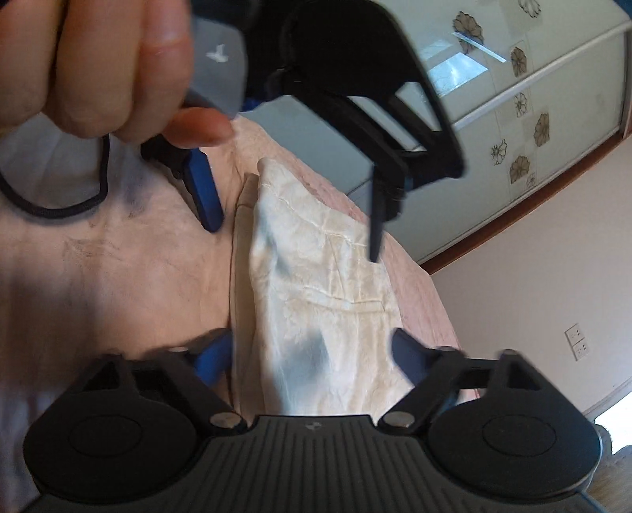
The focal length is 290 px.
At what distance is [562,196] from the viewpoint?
48.80 inches

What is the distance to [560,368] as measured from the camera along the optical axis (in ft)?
3.339

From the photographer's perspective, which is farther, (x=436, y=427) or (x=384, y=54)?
(x=384, y=54)

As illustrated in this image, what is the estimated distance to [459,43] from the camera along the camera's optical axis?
57.5cm

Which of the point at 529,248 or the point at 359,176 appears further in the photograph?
the point at 529,248

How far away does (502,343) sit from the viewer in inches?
49.42

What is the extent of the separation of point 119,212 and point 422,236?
139.7 centimetres

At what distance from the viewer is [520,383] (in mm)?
66

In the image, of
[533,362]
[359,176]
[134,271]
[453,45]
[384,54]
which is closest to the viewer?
[384,54]

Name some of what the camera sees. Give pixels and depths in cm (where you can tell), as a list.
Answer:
- pink bedspread [118, 276]: 12.0 cm
- folded pants [316, 300]

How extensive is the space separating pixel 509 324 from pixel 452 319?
1.074 ft

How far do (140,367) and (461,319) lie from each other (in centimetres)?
162.1

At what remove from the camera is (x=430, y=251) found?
1523mm

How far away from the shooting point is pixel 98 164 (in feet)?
0.432

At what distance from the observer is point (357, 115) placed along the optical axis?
5.23 inches

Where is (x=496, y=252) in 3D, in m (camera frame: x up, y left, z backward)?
(0.072, -1.003, -1.423)

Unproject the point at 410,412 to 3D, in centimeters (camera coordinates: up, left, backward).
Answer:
(-3.4, -2.2, -6.0)

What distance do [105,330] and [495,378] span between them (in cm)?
14.7
